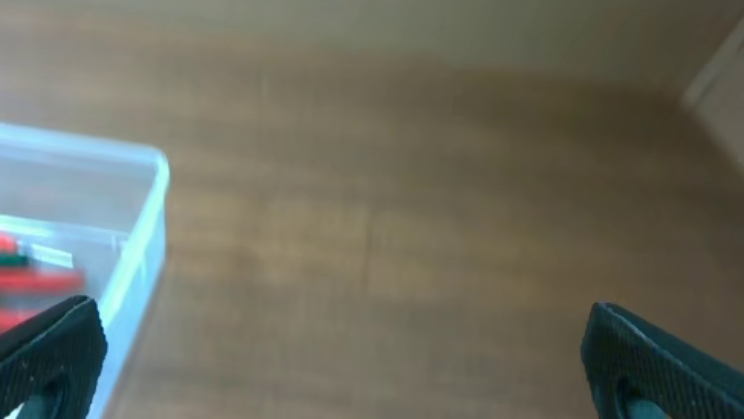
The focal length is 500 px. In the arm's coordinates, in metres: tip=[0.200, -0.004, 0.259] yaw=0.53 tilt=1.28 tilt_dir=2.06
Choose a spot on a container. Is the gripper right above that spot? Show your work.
Container: pixel (63, 188)
Going straight down, the gripper lands: below the image
Error right in the image ≈ -0.197 m
Error up in the image ≈ 0.228 m
Image right, in the arm's axes = (cos(yaw), sin(yaw)) = (cos(0.53), sin(0.53)) = (0.863, 0.506)
Image up, in the arm's axes = (-sin(yaw), cos(yaw)) = (-0.506, 0.863)
Move = error right × image right + error up × image up = -0.197 × (0.863, 0.506) + 0.228 × (-0.506, 0.863) = (-0.285, 0.097) m
New position = tip + move = (0.200, -0.004) + (-0.285, 0.097) = (-0.085, 0.093) m
Distance to move = √((-0.285)² + 0.097²) = 0.301 m
Lined up (within 0.02 m)? 0.301 ≥ 0.02, so no
